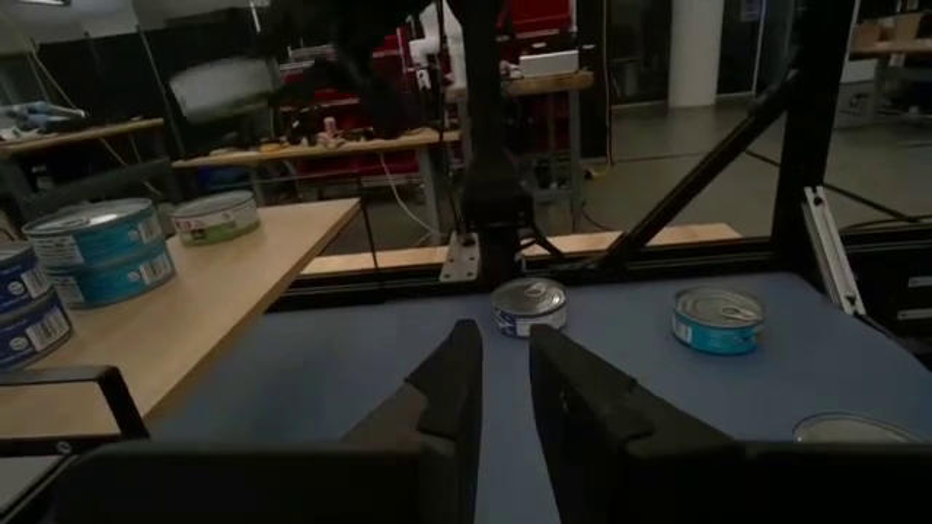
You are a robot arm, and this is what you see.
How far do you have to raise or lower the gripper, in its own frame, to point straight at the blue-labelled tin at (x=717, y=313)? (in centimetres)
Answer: down by 14.6 cm
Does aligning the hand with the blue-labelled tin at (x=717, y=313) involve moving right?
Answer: yep
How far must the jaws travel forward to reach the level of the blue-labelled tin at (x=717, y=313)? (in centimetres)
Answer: approx. 32.1 cm
